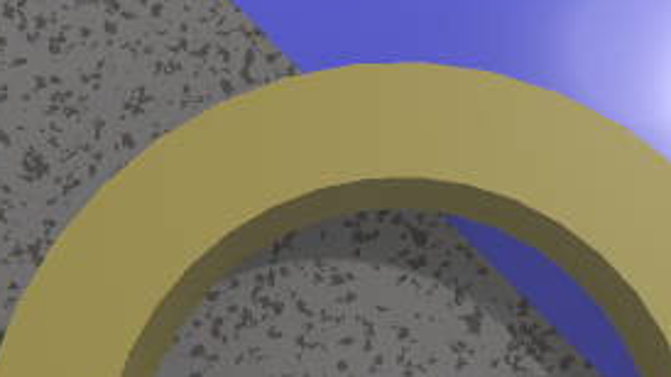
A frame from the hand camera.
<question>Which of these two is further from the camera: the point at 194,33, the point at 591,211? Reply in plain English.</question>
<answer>Of the point at 194,33 and the point at 591,211, the camera is farther from the point at 194,33.</answer>
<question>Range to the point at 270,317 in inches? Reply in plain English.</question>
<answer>In this image, the depth of the point at 270,317 is roughly 7.2 in.</answer>
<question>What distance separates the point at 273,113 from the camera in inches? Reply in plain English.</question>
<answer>From the lens, the point at 273,113 is about 6.5 in away.</answer>
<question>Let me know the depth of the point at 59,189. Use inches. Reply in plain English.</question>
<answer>The point at 59,189 appears at a camera distance of 7.4 in.</answer>
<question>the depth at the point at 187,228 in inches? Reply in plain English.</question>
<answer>Along the camera's viewing axis, the point at 187,228 is 6.4 in out.</answer>
